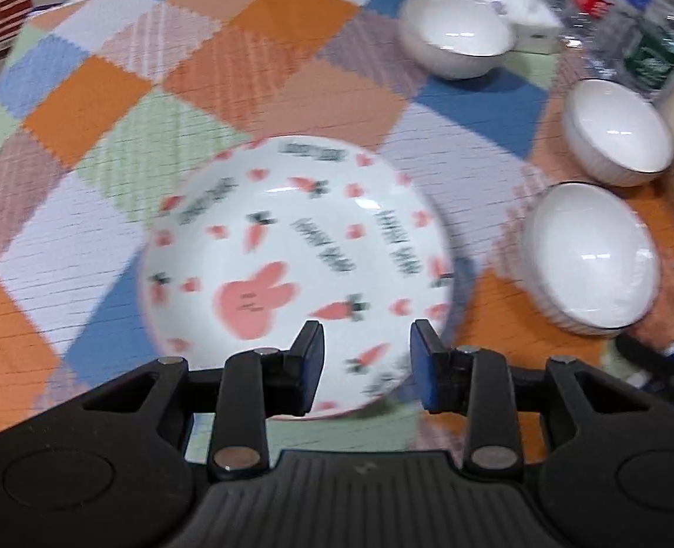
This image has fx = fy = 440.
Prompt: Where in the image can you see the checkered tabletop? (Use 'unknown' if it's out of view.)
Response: (193, 60)

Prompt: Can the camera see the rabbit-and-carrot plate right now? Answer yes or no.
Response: yes

